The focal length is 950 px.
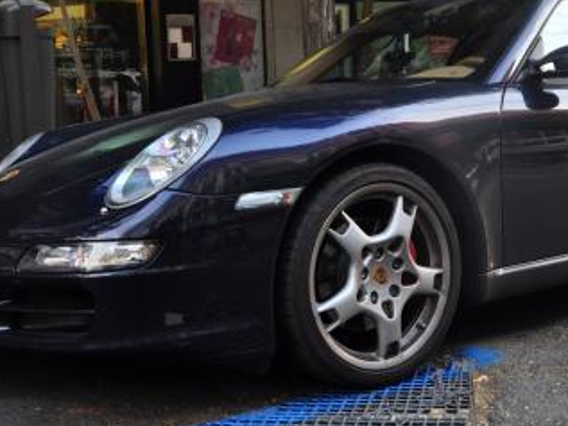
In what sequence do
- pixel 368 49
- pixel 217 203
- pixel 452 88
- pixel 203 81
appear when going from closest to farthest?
pixel 217 203
pixel 452 88
pixel 368 49
pixel 203 81

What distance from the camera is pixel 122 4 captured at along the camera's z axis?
40.0 ft

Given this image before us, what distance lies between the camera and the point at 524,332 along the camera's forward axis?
13.2 ft

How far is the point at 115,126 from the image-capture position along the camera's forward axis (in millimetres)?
3941

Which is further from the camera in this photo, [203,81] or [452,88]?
[203,81]

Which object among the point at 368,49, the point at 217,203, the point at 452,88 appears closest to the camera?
the point at 217,203

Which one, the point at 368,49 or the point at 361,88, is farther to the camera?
the point at 368,49

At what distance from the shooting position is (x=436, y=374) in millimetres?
3502

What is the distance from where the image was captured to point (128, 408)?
128 inches

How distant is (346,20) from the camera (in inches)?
552

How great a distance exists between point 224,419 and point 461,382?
2.85ft

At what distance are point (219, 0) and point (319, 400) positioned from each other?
33.2 ft

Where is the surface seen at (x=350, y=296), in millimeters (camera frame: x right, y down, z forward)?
(223, 279, 3216)

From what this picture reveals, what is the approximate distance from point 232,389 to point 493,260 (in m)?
1.09

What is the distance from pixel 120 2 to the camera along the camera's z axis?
1217 centimetres

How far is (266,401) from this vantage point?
3278 mm

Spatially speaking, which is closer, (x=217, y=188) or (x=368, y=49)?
(x=217, y=188)

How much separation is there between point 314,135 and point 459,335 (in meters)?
1.31

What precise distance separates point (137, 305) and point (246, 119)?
728 mm

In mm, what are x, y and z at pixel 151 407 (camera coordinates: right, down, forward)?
(-447, 655, 3266)

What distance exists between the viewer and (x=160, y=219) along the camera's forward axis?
296 centimetres

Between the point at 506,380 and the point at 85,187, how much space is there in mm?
1610

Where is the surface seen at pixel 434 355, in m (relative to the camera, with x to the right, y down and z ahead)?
(0.58, 0.54, 3.66)
